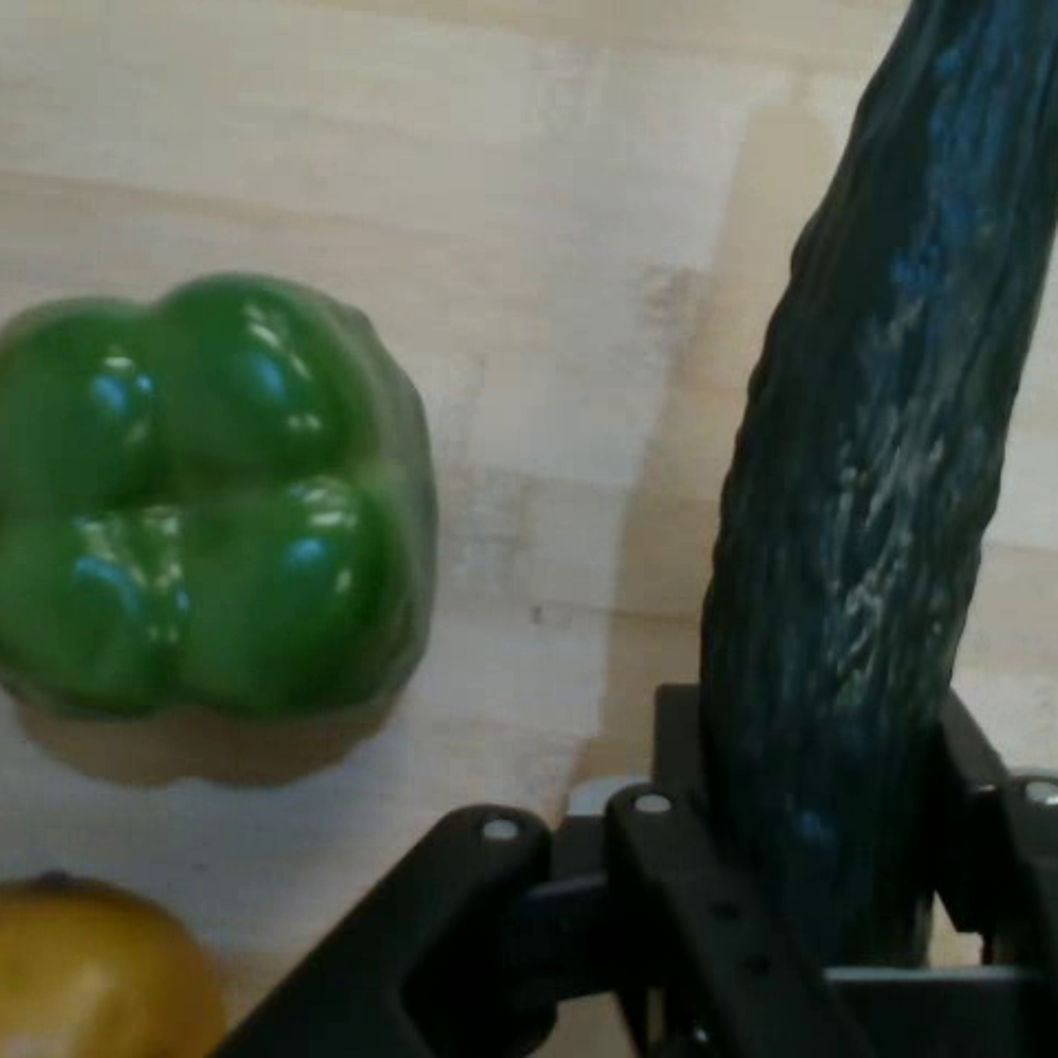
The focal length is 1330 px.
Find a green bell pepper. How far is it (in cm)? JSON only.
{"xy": [190, 532], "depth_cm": 17.4}
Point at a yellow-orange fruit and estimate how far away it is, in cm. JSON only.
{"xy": [27, 970], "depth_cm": 18.3}
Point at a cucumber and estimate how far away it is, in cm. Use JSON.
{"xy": [887, 441], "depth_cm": 14.8}
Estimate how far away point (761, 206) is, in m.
0.269
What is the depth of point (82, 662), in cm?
16.9
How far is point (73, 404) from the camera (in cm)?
17.0
